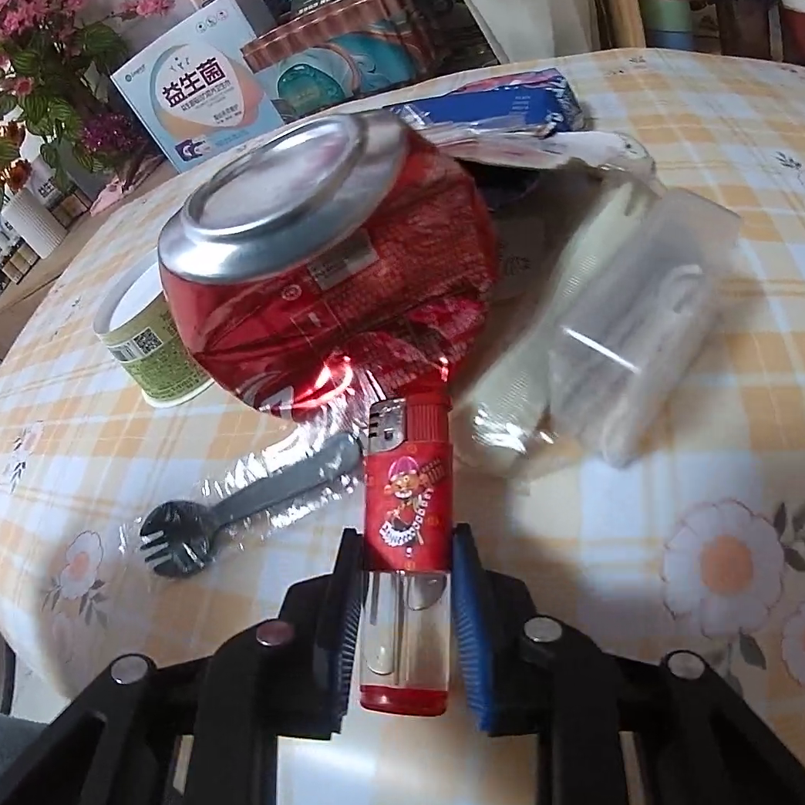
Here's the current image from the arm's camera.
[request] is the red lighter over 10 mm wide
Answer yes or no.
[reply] Yes.
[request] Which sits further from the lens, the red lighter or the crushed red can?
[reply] The red lighter.
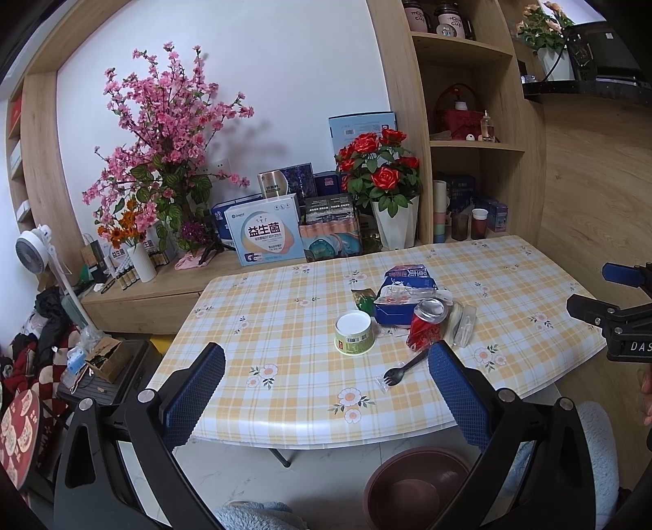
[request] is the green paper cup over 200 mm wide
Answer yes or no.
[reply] No.
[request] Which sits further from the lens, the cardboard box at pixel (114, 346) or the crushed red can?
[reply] The cardboard box.
